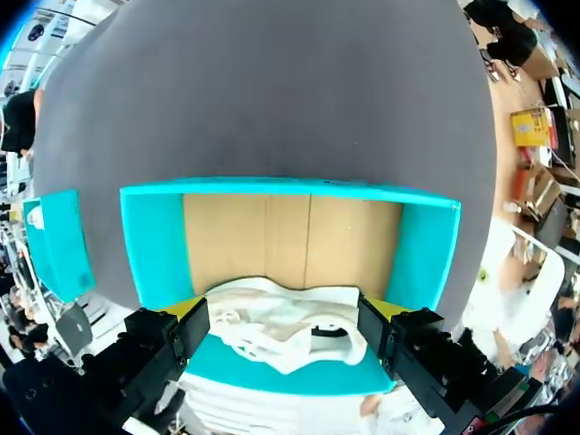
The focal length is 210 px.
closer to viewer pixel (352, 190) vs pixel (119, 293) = pixel (352, 190)
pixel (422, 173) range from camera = 28.6 cm
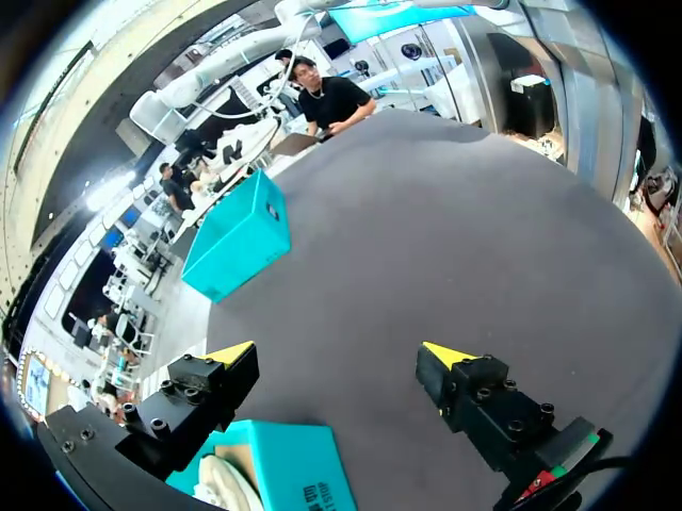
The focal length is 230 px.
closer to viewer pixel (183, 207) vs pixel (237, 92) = pixel (183, 207)
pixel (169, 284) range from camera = 380.1 cm
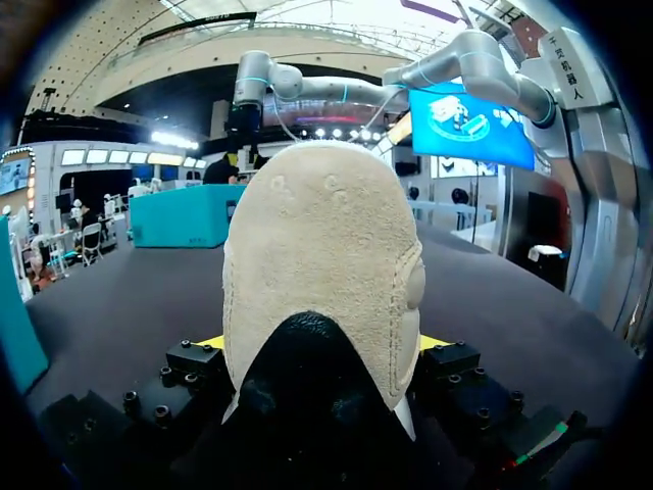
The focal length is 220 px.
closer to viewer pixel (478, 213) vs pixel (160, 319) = pixel (160, 319)
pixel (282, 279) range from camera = 6.0 cm
